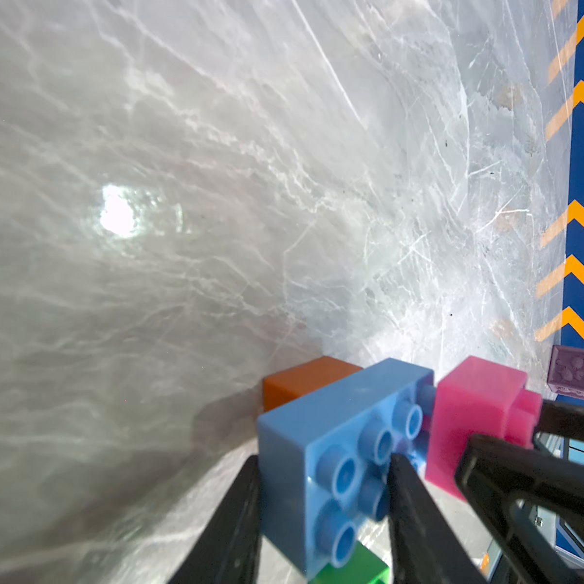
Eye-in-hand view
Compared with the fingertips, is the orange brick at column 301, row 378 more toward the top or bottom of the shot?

top

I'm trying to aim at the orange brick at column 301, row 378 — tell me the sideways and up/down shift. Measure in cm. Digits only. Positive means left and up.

0.9, 1.1

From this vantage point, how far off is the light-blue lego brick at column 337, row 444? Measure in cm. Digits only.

8.0

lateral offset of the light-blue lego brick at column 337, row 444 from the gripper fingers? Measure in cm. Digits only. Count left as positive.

-0.2

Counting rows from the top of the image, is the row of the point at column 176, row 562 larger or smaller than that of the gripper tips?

larger

